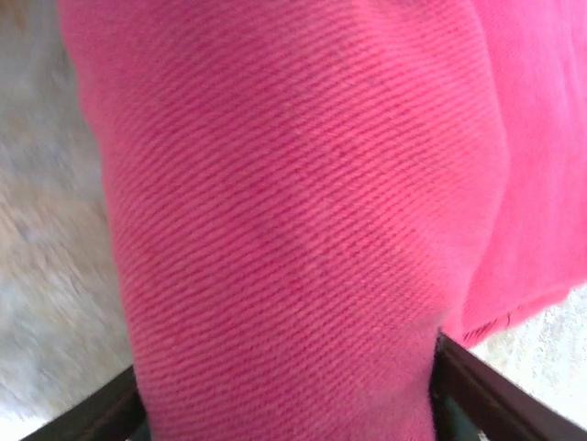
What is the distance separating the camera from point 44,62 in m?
0.090

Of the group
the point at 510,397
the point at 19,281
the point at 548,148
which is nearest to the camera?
the point at 510,397

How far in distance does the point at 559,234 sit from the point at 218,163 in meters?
0.162

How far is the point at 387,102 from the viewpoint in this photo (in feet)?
0.234

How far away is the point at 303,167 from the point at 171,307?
0.115 ft

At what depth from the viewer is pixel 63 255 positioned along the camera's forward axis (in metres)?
0.092

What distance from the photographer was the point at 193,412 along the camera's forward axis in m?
0.065

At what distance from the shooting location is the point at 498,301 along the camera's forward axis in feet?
0.474

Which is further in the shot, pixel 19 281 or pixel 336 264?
pixel 19 281

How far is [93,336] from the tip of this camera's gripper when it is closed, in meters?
0.057

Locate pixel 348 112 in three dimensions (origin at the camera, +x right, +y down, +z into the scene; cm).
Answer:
(1.0, -2.1, 6.8)

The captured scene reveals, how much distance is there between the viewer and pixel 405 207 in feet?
0.243

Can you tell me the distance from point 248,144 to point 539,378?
183 millimetres

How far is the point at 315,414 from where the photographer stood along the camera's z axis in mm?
66

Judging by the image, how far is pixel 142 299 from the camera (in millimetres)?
68

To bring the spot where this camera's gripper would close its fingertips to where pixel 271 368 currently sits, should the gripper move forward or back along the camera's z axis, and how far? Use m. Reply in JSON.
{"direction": "back", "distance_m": 0.029}

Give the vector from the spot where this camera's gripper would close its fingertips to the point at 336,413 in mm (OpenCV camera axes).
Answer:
(5, 2, -27)

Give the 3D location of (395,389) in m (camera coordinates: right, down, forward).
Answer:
(0.020, 0.034, 0.074)

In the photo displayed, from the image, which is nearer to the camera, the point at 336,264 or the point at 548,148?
the point at 336,264

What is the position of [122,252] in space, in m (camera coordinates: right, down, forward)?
(-0.034, 0.006, 0.071)

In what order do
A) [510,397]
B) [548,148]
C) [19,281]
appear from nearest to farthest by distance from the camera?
[510,397] < [19,281] < [548,148]

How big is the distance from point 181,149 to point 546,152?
153 mm

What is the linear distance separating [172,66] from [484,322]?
14.3 centimetres

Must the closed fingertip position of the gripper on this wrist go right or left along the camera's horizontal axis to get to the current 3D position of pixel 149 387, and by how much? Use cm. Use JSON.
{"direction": "left", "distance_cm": 3.1}

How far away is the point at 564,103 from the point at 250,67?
0.502 feet

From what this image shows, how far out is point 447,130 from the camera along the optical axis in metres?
0.079

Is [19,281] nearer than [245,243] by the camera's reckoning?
No
